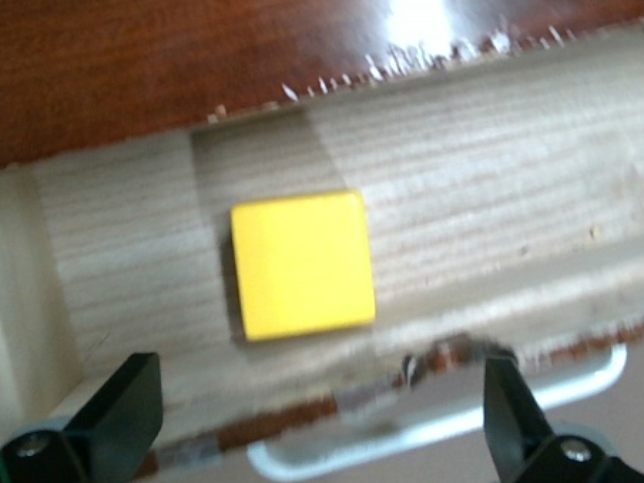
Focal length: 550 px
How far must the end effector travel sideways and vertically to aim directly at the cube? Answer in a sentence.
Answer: Go 1 cm left and 2 cm up.
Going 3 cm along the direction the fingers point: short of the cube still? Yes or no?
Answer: yes
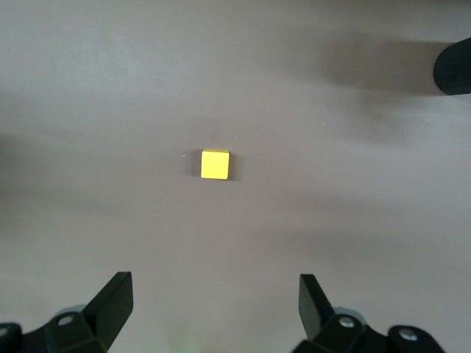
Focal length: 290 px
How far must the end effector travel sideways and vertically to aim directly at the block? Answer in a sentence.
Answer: Go 3 cm left and 4 cm up.
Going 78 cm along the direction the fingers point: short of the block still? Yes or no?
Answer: no
